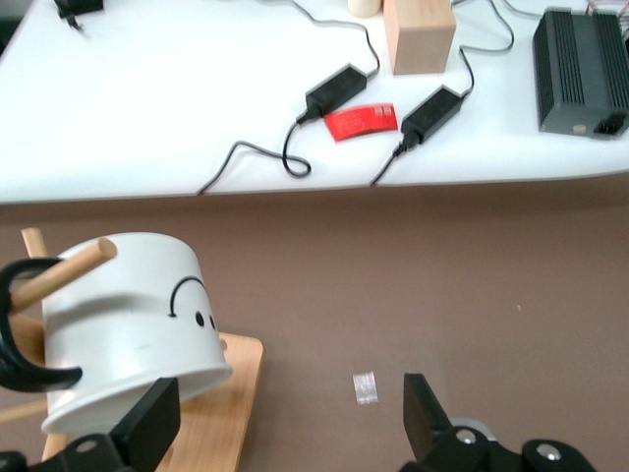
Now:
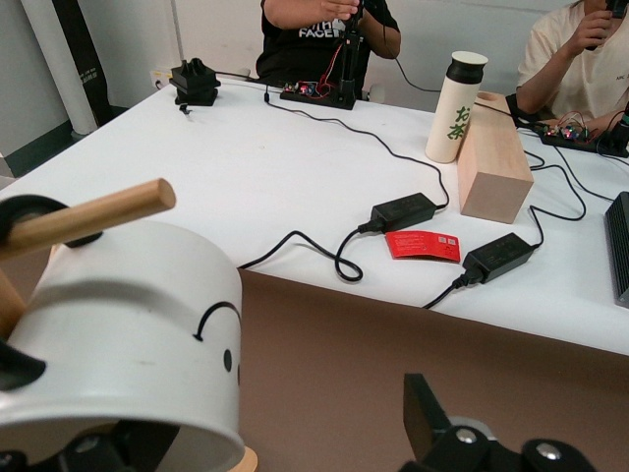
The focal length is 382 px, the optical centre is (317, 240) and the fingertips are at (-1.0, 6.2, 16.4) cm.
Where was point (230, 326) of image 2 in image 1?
[193, 294]
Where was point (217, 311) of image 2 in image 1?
[180, 288]
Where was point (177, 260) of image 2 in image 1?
[135, 264]
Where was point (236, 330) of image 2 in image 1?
[199, 294]
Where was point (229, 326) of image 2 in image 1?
[193, 294]
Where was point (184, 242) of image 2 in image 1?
[135, 245]
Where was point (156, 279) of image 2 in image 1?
[127, 286]
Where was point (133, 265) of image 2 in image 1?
[106, 282]
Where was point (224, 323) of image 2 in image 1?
[188, 294]
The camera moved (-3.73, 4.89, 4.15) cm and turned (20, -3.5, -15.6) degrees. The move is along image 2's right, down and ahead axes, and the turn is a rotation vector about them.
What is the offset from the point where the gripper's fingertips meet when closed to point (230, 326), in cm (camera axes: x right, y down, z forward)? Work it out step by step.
In image 1: (193, 294)
Lens distortion: small
Without the rotation = (193, 294) rotated by (-20, 3.5, 15.6) degrees = (177, 401)
Shift in y = 401 - 326 = 75 px
Pixels from centre = 401 - 240 = 161 px
Depth = (focal length * move down - pixels from centre * move ahead) / shift = (382 * 4.89 - 161 * 4.15) / 75 = (1867.98 - 668.15) / 75 = 1199.83 / 75 = 16.0 cm
Right of the camera = (x - centre x) * depth / focal length = (230 - 317) * 16.0 / 382 = -3.6 cm
Down from the camera = (y - centre y) * depth / focal length = (326 - 240) * 16.0 / 382 = 3.6 cm
Offset = (right, down, depth) - fingertips = (-3.6, 3.6, 16.0) - (-1.0, 6.2, 16.4) = (-2.6, -2.6, -0.4) cm
Would closing now pinch that exact spot? no
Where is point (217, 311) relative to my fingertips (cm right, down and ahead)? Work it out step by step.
In image 1: (180, 288)
Lens distortion: small
Without the rotation = (180, 288) rotated by (-20, 3.5, 15.6) degrees = (167, 391)
Shift in y = 391 - 311 = 80 px
Pixels from centre = 391 - 240 = 151 px
Depth = (focal length * move down - pixels from centre * move ahead) / shift = (382 * 4.89 - 151 * 4.15) / 80 = (1867.98 - 626.65) / 80 = 1241.33 / 80 = 15.5 cm
Right of the camera = (x - centre x) * depth / focal length = (217 - 317) * 15.5 / 382 = -4.1 cm
Down from the camera = (y - centre y) * depth / focal length = (311 - 240) * 15.5 / 382 = 2.9 cm
Offset = (right, down, depth) - fingertips = (-4.1, 2.9, 15.5) - (-1.0, 6.2, 16.4) = (-3.1, -3.3, -0.9) cm
Would closing now pinch that exact spot? no
